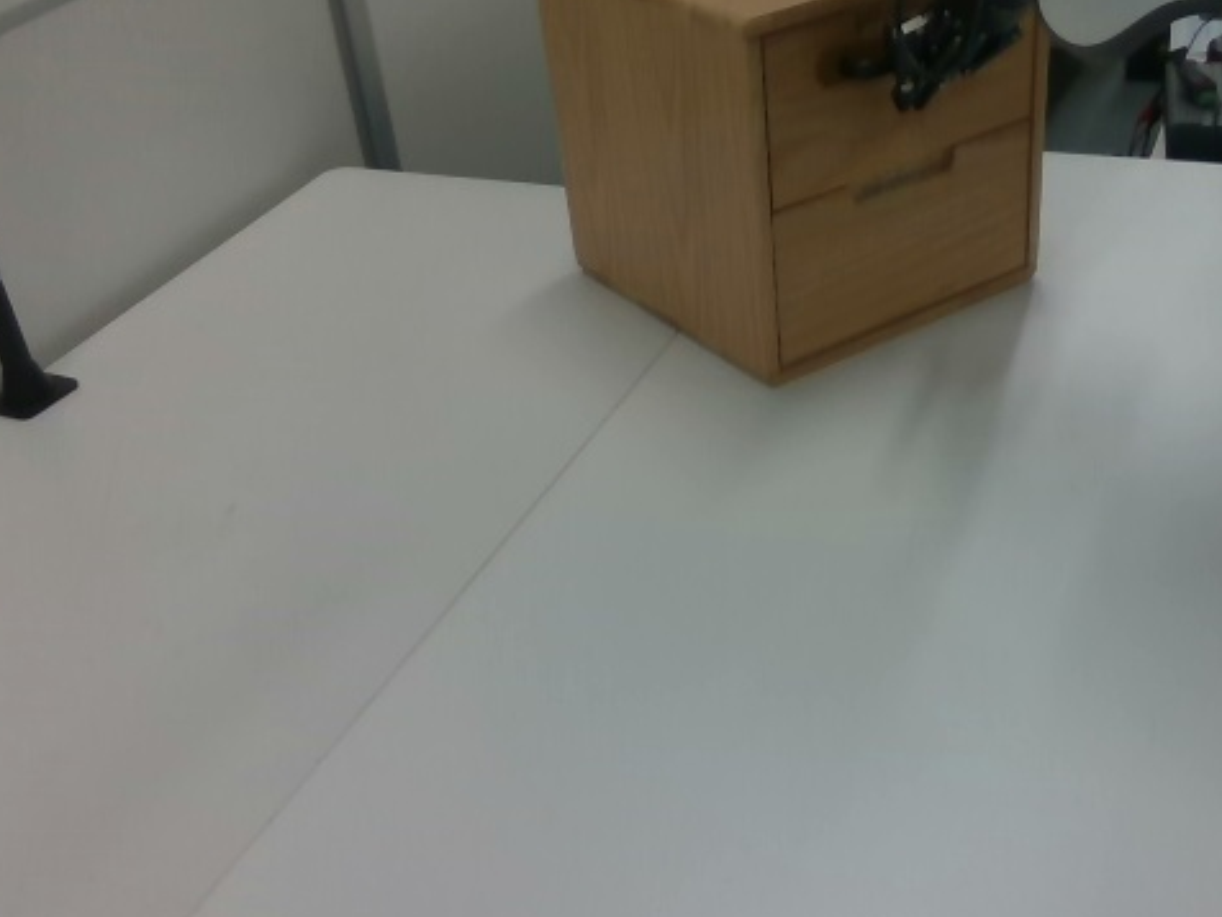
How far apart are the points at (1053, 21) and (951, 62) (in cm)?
25.2
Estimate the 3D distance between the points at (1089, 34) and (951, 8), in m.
0.201
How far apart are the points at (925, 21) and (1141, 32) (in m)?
0.250
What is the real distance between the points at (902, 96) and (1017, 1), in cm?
15.6
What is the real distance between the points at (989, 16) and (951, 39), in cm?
5.0
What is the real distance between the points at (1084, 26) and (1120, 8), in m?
0.028
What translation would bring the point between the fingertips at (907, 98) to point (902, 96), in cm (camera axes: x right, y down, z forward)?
-0.7, 0.4, -2.2
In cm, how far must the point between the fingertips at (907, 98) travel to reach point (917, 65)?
5.4
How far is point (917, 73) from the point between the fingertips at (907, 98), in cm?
5.4
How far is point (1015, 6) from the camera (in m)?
1.215
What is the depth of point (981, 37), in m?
1.274
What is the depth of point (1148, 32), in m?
1.047
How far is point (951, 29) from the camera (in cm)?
126.0
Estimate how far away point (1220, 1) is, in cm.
100.7
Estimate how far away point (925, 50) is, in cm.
129.4
